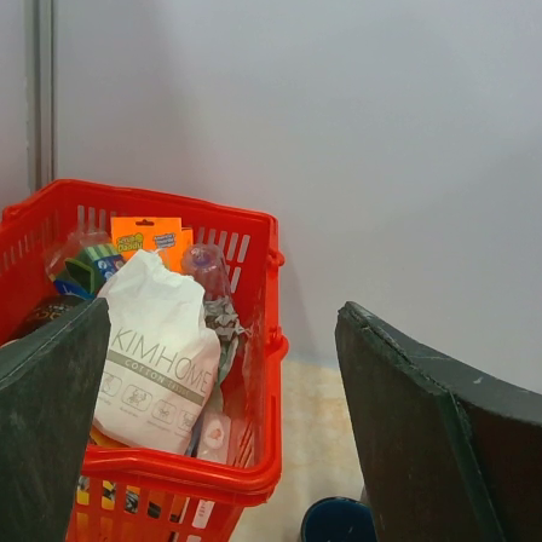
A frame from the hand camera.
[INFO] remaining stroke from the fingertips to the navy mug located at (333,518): 1.2 cm
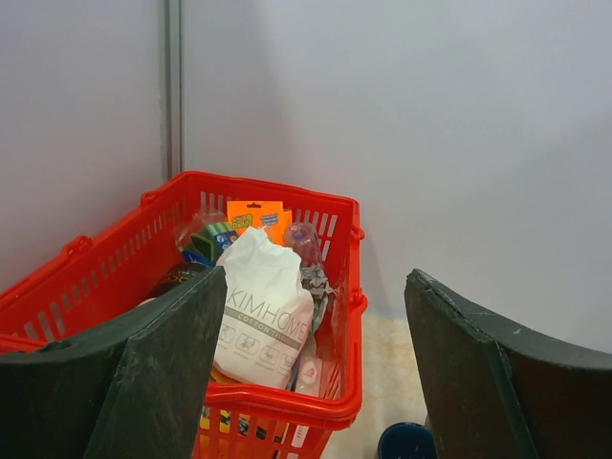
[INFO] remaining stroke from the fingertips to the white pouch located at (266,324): 9.7 cm
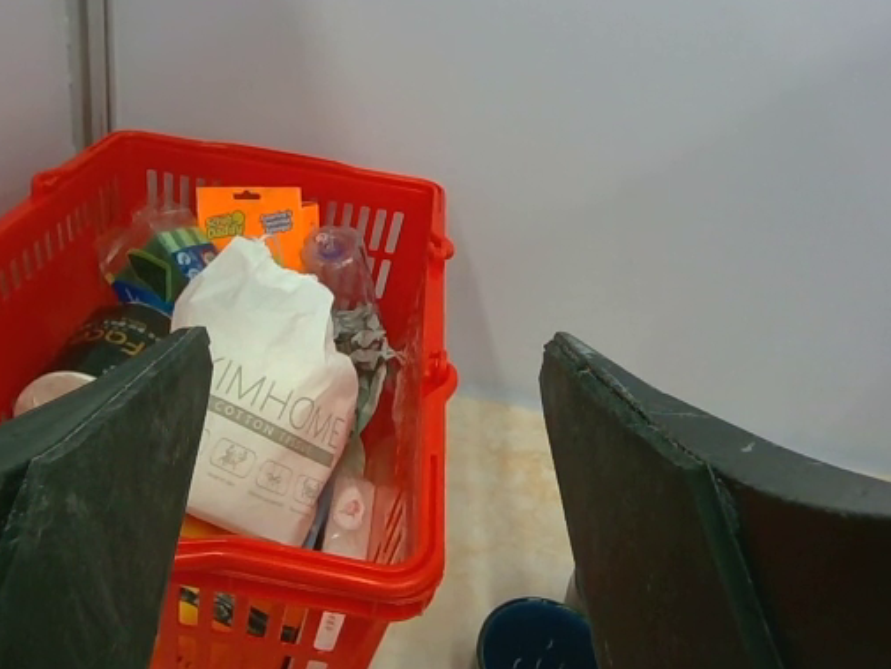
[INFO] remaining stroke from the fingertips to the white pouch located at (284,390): 11.7 cm
